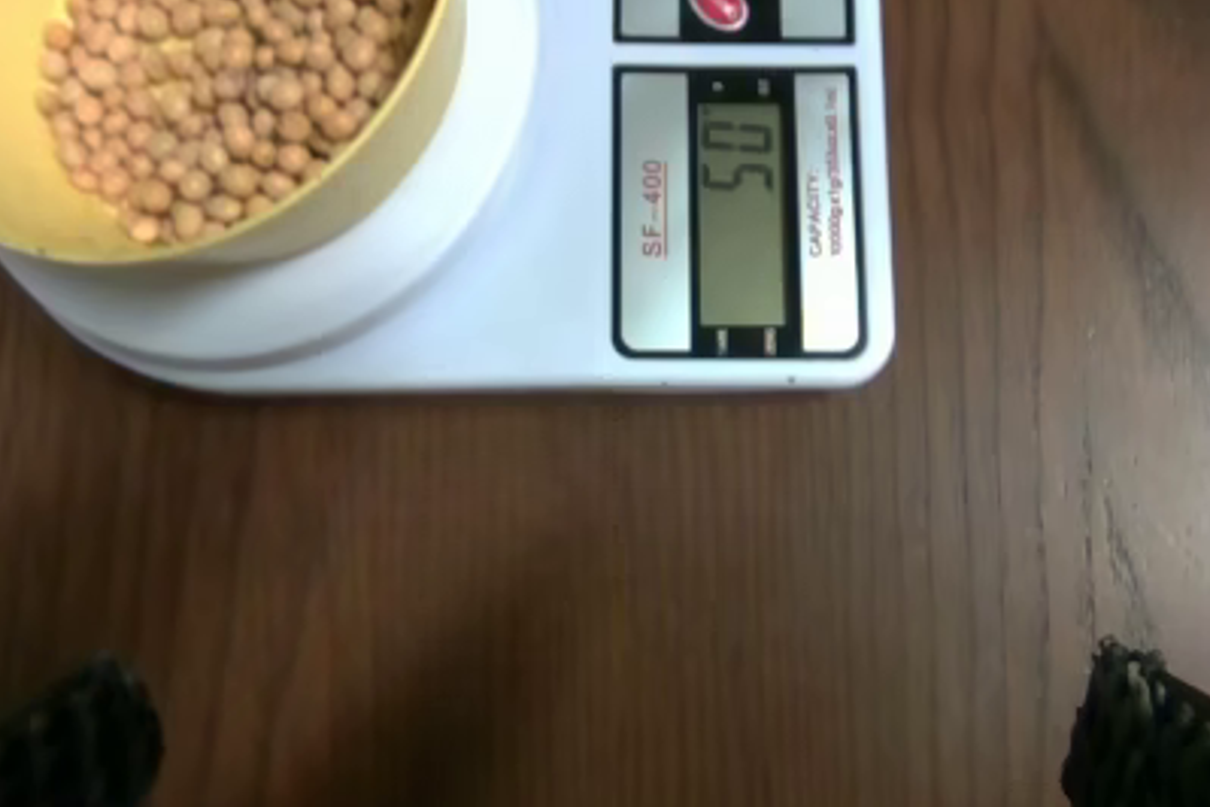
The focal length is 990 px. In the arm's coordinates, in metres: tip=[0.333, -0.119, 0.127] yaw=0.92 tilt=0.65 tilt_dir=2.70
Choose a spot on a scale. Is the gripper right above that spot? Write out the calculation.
Scale: at (623, 238)
Going straight down, the gripper lands at: (704, 626)
Gap right in the picture ≈ -0.016 m
Gap up in the picture ≈ 0.083 m
Picture right, in the arm's axes = (cos(yaw), sin(yaw)) = (cos(0.92), sin(0.92)) = (0.606, 0.796)
Picture up, in the arm's axes = (-sin(yaw), cos(yaw)) = (-0.796, 0.606)
Move = gap right × picture right + gap up × picture up = -0.016 × (0.606, 0.796) + 0.083 × (-0.796, 0.606) = (-0.076, 0.038) m
Goal = tip + move = (0.333, -0.119) + (-0.076, 0.038) = (0.257, -0.081) m
Length of the move = √((-0.076)² + 0.038²) = 0.085 m
Lined up (within 0.02 m)? 0.085 ≥ 0.02, so no
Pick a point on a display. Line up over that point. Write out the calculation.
Display: at (738, 153)
Going straight down, the gripper lands at: (704, 626)
Gap right in the picture ≈ 0.010 m
Gap up in the picture ≈ 0.103 m
Picture right, in the arm's axes = (cos(yaw), sin(yaw)) = (cos(0.92), sin(0.92)) = (0.606, 0.796)
Picture up, in the arm's axes = (-sin(yaw), cos(yaw)) = (-0.796, 0.606)
Move = gap right × picture right + gap up × picture up = 0.010 × (0.606, 0.796) + 0.103 × (-0.796, 0.606) = (-0.076, 0.070) m
Goal = tip + move = (0.333, -0.119) + (-0.076, 0.070) = (0.257, -0.049) m
Length of the move = √((-0.076)² + 0.070²) = 0.103 m
Lined up before the move (within 0.02 m)? 0.103 ≥ 0.02, so no
